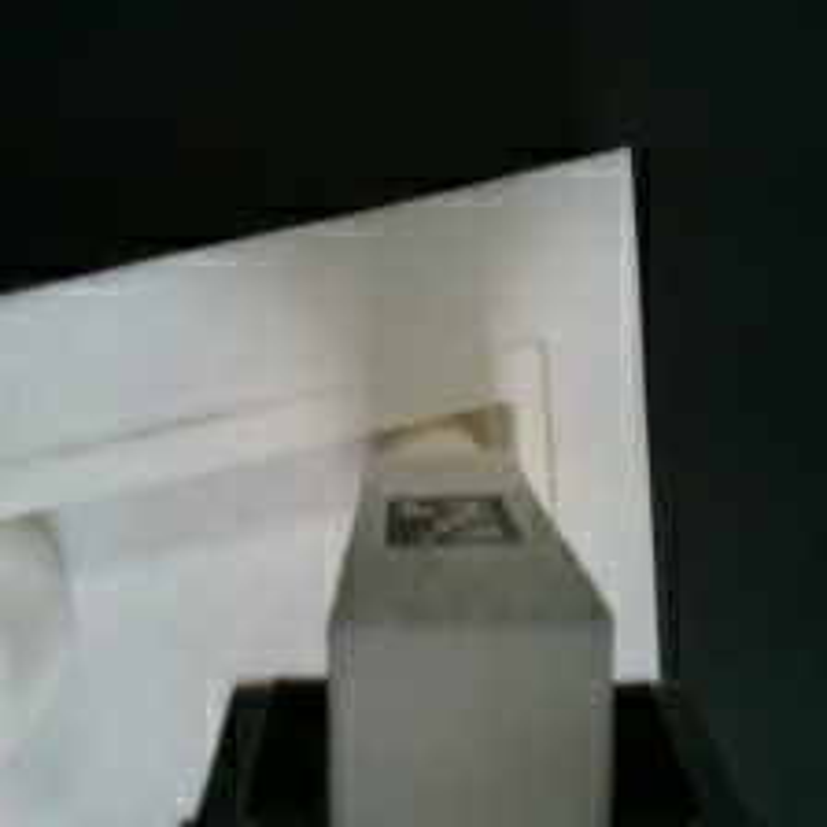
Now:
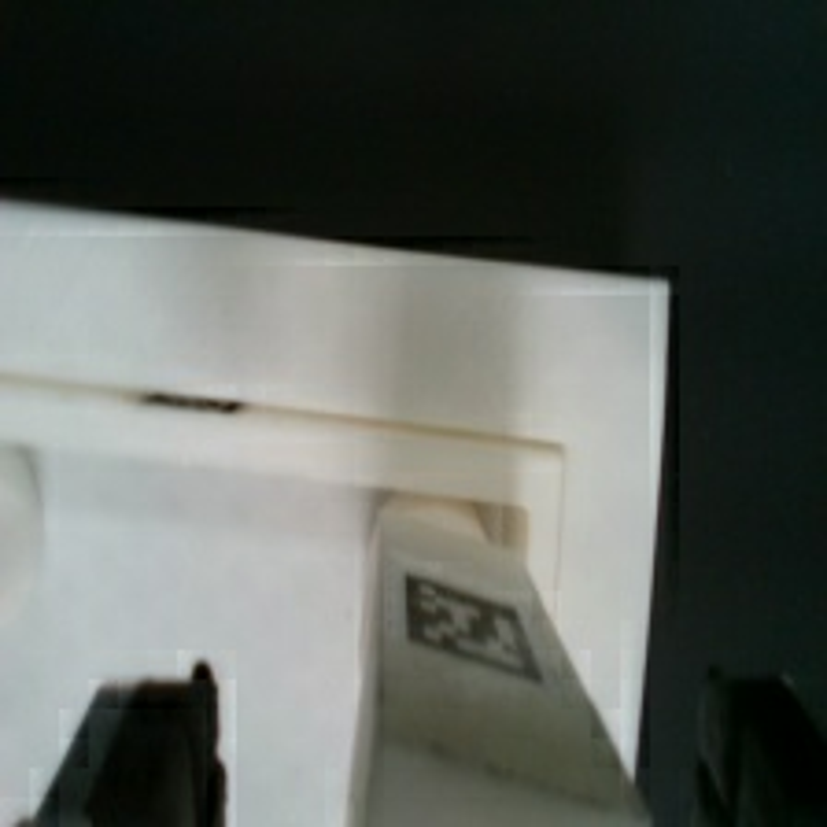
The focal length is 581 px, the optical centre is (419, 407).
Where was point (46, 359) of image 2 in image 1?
[51, 431]
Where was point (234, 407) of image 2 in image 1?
[226, 412]
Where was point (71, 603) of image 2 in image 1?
[106, 654]
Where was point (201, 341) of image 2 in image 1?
[189, 362]
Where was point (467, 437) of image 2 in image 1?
[448, 362]
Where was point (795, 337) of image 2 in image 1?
[764, 155]
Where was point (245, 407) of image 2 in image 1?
[236, 409]
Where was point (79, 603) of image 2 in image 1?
[112, 652]
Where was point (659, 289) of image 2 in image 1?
[615, 154]
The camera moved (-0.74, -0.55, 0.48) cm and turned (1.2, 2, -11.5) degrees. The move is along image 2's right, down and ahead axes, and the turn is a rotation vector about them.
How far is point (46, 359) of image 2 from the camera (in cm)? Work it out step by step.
Same point in image 1: (51, 431)
Lens distortion: small, but non-square pixels can throw off triangulation
Depth ≈ 11.9 cm
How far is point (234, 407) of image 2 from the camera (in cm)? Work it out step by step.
Same point in image 1: (226, 412)
Lens distortion: small
With the camera's turn undone = (226, 412) rotated by (-1.2, -2, 11.5) degrees = (205, 383)
Disparity in x = 205 − 234 = -29 px
Pixels from centre = 205 − 419 = -214 px
Depth = (focal length × move right − pixels from centre × move ahead) ÷ disparity = (581 × (-0.74) − (-214) × 0.48) ÷ (-29) = (-429.94 − (-102.72)) ÷ (-29) = -327.22 ÷ (-29) = 11.3 cm
